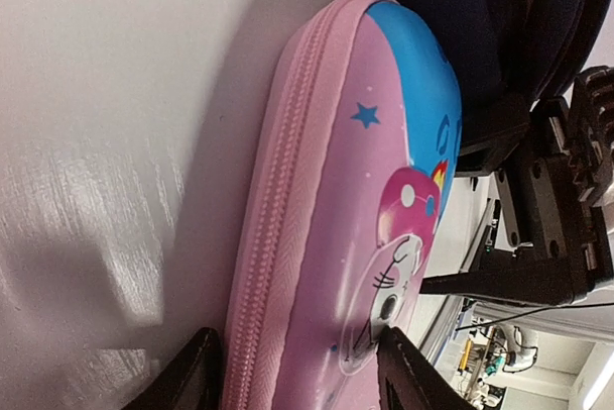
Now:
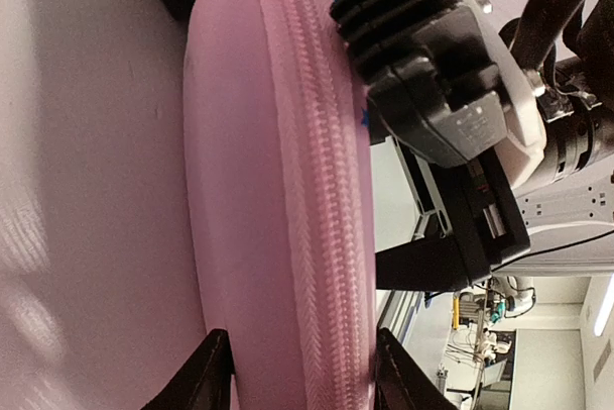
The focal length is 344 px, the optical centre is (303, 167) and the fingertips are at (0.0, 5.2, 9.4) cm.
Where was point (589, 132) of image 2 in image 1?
out of view
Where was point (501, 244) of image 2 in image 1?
[595, 275]
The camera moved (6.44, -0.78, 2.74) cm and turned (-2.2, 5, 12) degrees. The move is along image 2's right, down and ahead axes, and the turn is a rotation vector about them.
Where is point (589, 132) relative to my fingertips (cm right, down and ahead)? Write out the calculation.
Same point in image 1: out of view, so can't triangulate
Depth ≈ 12.3 cm
Right of the camera ≈ 13.5 cm
Down from the camera ≈ -1.6 cm
Offset = (right, down, depth) - fingertips = (13.5, -1.6, 12.3) - (0.0, 5.2, 9.4) = (13.5, -6.8, 2.9) cm
Would the fingertips close on that exact spot? no
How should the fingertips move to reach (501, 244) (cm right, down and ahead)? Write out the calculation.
Same point in image 1: (595, 275)
Lens distortion: too large to triangulate
Depth ≈ 11.0 cm
Right of the camera ≈ 7.3 cm
Down from the camera ≈ 2.8 cm
Offset = (right, down, depth) - fingertips = (7.3, 2.8, 11.0) - (0.0, 5.2, 9.4) = (7.3, -2.4, 1.6) cm
Would the fingertips close on that exact spot? no
